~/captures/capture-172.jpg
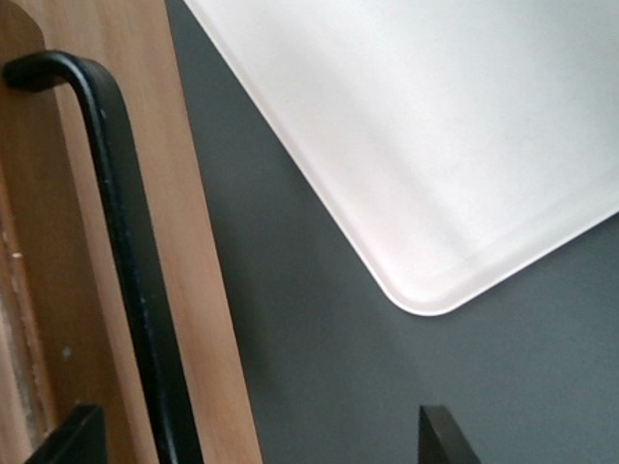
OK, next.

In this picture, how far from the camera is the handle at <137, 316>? Measured from the camera, the handle at <137, 316> is 14 cm away.
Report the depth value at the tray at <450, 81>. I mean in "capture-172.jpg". The distance from the camera to the tray at <450, 81> is 37 cm.
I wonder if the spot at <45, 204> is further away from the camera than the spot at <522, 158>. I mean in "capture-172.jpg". No.
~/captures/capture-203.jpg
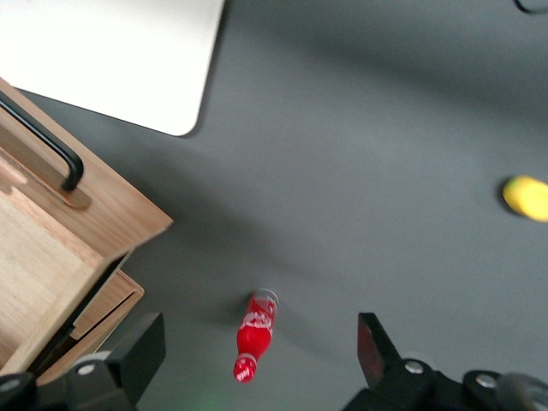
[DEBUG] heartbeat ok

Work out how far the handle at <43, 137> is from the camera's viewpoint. Looking through the camera, the handle at <43, 137> is about 28 cm away.
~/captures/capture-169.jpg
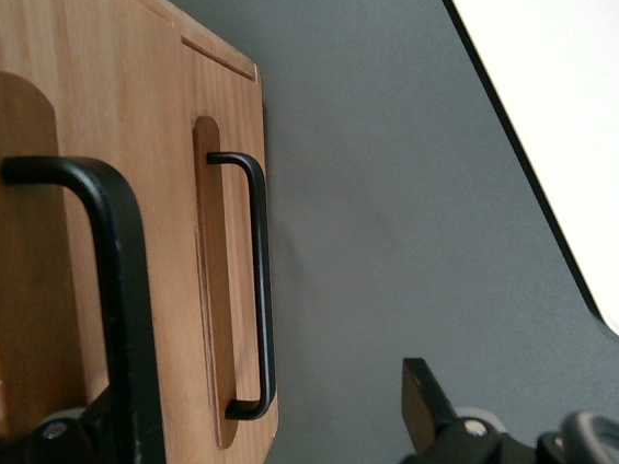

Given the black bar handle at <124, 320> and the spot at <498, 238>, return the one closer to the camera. Weighing the black bar handle at <124, 320> against the spot at <498, 238> for camera distance, the nearer is the black bar handle at <124, 320>.
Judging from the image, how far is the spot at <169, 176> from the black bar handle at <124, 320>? In the real scene, the spot at <169, 176> and the black bar handle at <124, 320> are separated by 11 cm, point to point.
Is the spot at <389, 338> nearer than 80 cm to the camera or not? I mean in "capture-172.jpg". Yes.
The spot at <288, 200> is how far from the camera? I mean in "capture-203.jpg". Looking through the camera, the spot at <288, 200> is about 56 cm away.
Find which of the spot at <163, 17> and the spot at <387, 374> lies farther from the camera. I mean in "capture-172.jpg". Of the spot at <163, 17> and the spot at <387, 374>, the more distant from the viewpoint is the spot at <387, 374>.
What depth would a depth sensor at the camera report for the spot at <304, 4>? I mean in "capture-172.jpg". From where the picture was taken, the spot at <304, 4> is about 39 cm away.
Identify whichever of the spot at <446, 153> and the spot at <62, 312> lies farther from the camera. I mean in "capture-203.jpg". Of the spot at <446, 153> and the spot at <62, 312>, the one farther from the camera is the spot at <446, 153>.
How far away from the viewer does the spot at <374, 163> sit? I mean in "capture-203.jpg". The z-distance from the camera to the spot at <374, 163> is 53 cm.
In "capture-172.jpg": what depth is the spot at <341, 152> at The spot at <341, 152> sits 40 cm from the camera.
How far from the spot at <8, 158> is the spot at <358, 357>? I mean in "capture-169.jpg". Measured in 3D, the distance from the spot at <358, 357> to the spot at <8, 158> is 34 cm.
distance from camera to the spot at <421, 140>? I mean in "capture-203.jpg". The spot at <421, 140> lies at roughly 52 cm from the camera.
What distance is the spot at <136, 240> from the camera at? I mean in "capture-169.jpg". The camera is separated from the spot at <136, 240> by 11 cm.
